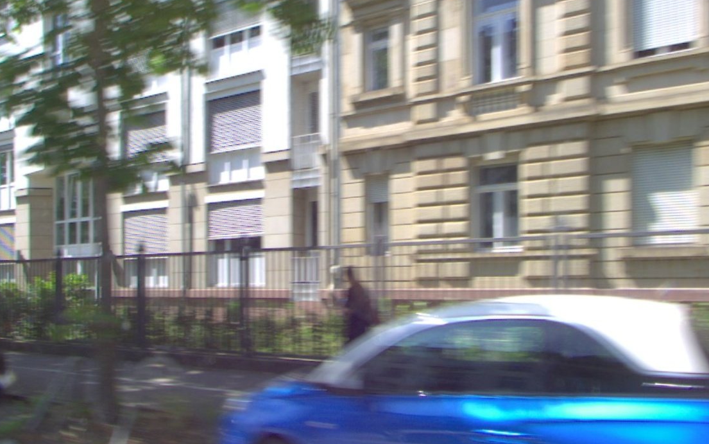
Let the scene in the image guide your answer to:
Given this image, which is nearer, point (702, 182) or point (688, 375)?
point (688, 375)

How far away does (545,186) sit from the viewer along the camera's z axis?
13.8 meters

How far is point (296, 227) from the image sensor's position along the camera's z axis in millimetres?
17418

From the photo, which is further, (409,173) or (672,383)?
(409,173)

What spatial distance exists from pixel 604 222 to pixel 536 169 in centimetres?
175

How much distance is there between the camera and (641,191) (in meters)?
13.2

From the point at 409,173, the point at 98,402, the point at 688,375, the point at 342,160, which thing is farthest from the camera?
the point at 342,160

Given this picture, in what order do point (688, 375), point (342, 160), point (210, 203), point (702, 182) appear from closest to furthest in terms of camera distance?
1. point (688, 375)
2. point (702, 182)
3. point (342, 160)
4. point (210, 203)

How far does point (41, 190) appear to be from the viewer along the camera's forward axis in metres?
23.2

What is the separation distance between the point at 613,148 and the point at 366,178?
578 centimetres

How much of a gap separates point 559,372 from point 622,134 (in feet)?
36.6

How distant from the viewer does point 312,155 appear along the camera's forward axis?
56.3 ft

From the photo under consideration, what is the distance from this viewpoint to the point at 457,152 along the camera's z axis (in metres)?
14.9

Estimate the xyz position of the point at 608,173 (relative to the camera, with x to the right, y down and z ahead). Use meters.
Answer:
(5.19, -0.93, 13.41)

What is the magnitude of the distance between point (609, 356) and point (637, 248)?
10.9m

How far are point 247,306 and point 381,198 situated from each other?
21.6 ft

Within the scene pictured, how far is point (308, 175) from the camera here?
1715 centimetres

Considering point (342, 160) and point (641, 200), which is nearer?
point (641, 200)

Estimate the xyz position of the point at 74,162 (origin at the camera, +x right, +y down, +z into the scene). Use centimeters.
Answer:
(-268, -54, 597)

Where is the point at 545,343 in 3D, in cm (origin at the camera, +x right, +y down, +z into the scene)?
(102, 63, 340)

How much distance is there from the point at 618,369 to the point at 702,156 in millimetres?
10901

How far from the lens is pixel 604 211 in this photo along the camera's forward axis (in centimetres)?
1336

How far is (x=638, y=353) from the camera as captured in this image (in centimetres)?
323
